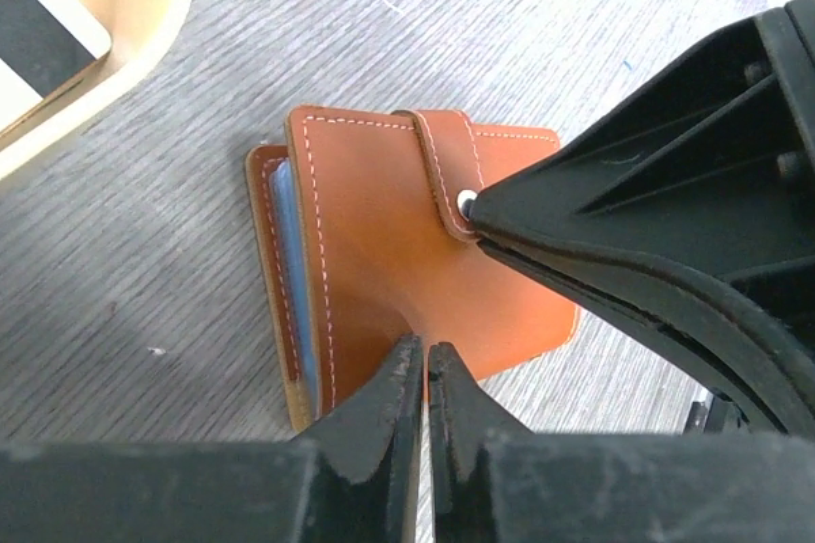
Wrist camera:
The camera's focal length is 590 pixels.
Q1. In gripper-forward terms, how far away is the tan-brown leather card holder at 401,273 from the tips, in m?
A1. approx. 0.014 metres

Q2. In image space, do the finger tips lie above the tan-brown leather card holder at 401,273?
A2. no

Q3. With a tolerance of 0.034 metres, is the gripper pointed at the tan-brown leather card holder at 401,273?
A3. yes

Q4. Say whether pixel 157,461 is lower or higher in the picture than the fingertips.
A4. lower

